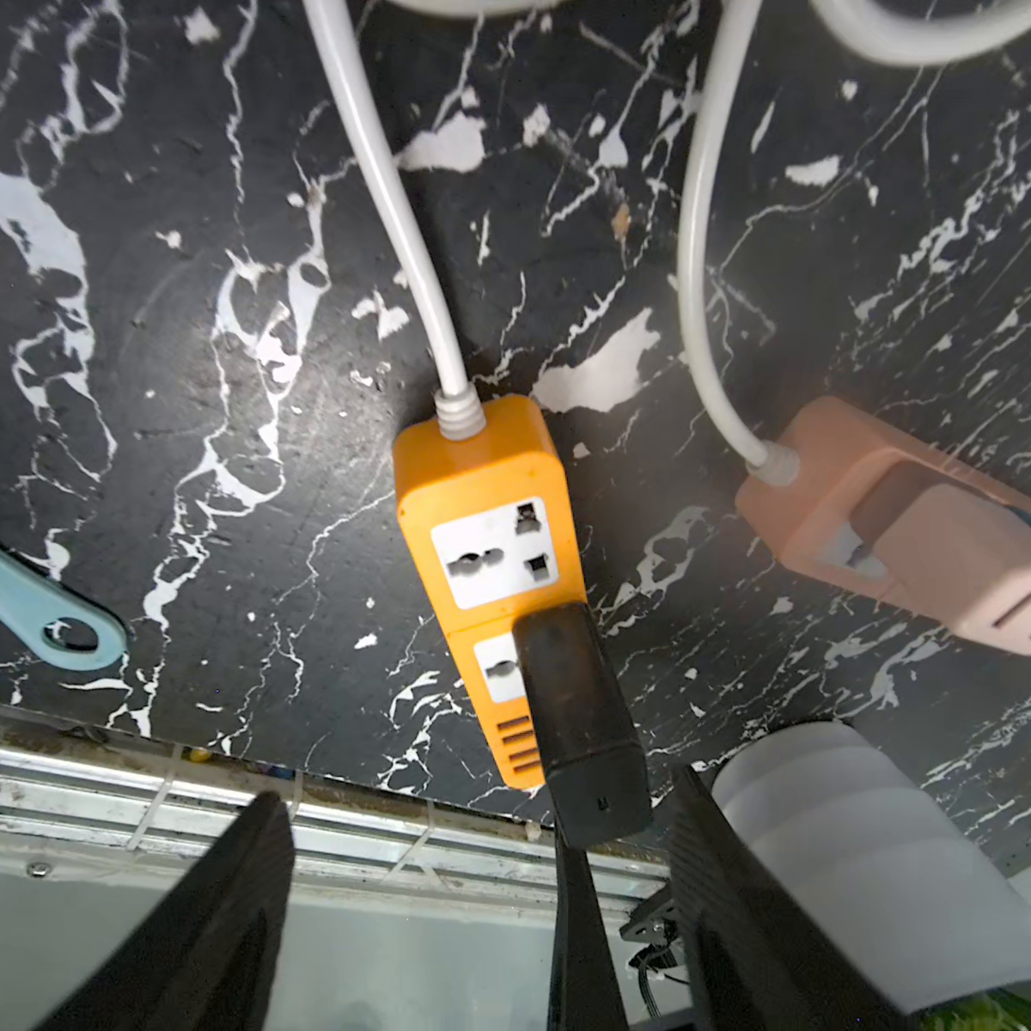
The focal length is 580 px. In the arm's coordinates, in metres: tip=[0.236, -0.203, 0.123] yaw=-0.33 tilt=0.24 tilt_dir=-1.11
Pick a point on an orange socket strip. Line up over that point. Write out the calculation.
Orange socket strip: pixel (484, 513)
Where the gripper would land: (436, 517)
Offset right in the picture ≈ 0.014 m
Offset up in the picture ≈ -0.001 m
Picture right, in the arm's axes = (cos(yaw), sin(yaw)) = (cos(-0.33), sin(-0.33)) = (0.946, -0.324)
Picture up, in the arm's axes = (-sin(yaw), cos(yaw)) = (0.324, 0.946)
Move = offset right × picture right + offset up × picture up = 0.014 × (0.946, -0.324) + (-0.001) × (0.324, 0.946) = (0.013, -0.005) m
New position = tip + move = (0.236, -0.203) + (0.013, -0.005) = (0.249, -0.208) m
Length of the move = √(0.013² + (-0.005)²) = 0.014 m
Lined up before moving (within 0.02 m)? 0.014 < 0.02, so yes
